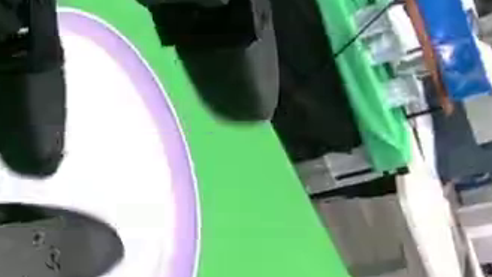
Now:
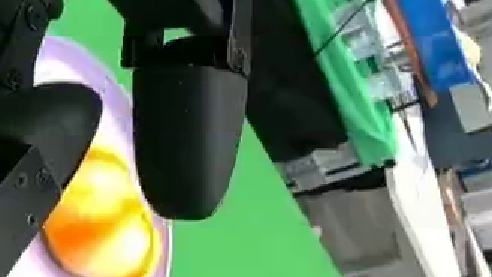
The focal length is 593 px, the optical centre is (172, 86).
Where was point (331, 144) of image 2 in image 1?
[344, 148]
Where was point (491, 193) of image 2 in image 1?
[487, 208]
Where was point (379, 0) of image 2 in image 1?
[400, 5]
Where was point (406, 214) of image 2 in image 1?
[415, 223]
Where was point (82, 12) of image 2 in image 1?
out of view
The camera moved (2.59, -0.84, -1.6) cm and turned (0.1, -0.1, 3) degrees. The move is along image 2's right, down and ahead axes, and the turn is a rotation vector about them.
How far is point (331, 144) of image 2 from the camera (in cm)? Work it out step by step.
Match in image 1: (344, 148)
Lens distortion: small
Corrected for the turn = (344, 148) rotated by (-0.1, 0.1, -3) degrees = (348, 140)
Disparity in x = 348 - 331 = 17 px
Pixels from centre = 348 - 172 = 176 px
Depth = (focal length * move right - pixels from centre * move ahead) / disparity = (593 * 2.59 - 176 * (-1.6)) / 17 = (1535.87 - (-281.6)) / 17 = 1817.47 / 17 = 106.9 cm
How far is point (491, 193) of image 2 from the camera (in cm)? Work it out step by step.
Match in image 1: (487, 208)
Lens distortion: small
Corrected for the turn = (487, 208) rotated by (-0.1, 0.1, -3) degrees = (494, 192)
Disparity in x = 494 - 491 = 3 px, too small to triangulate
Depth ~ 423.2 cm
